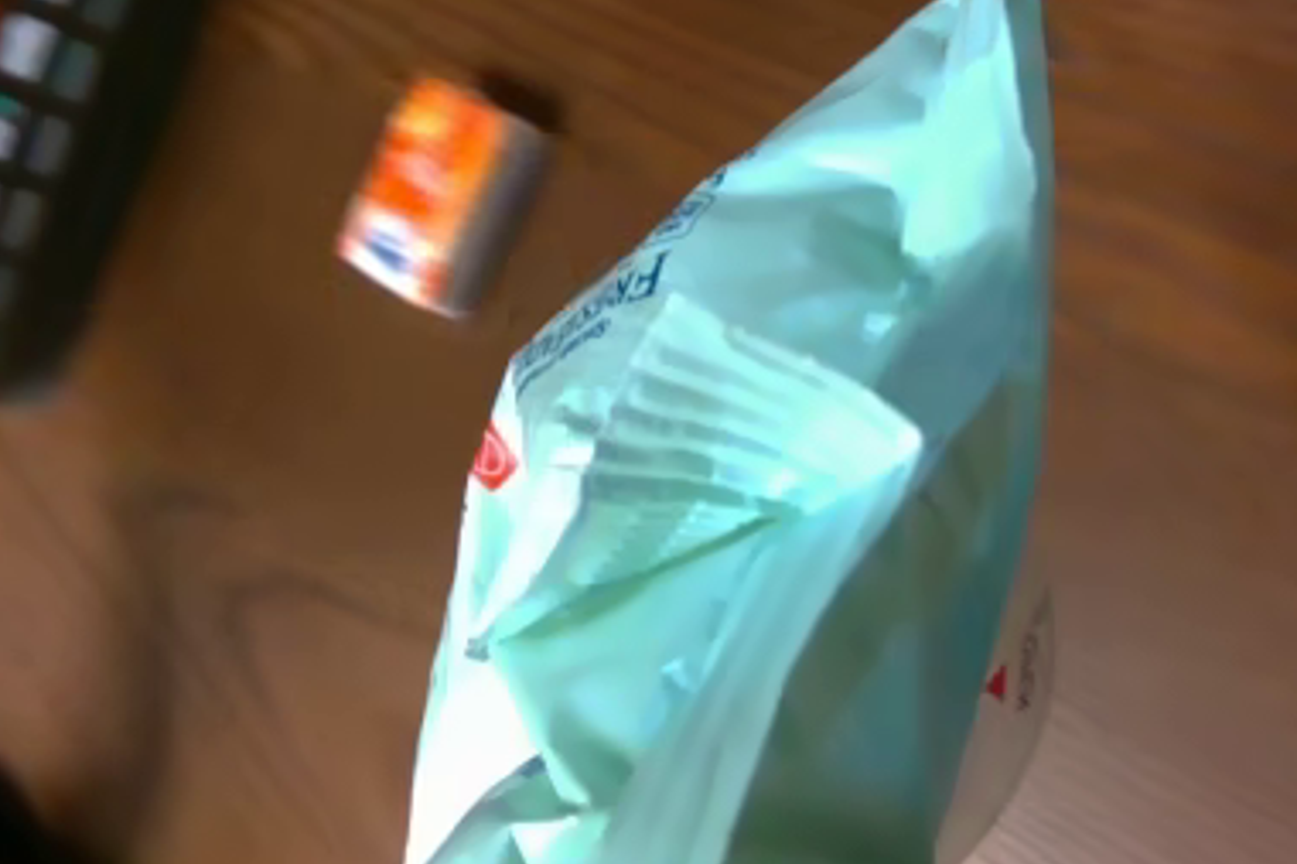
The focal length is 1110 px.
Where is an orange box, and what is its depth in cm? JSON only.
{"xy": [455, 165], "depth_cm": 38.4}
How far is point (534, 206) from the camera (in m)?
0.400
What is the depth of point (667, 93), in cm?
37.2
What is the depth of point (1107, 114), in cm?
29.2
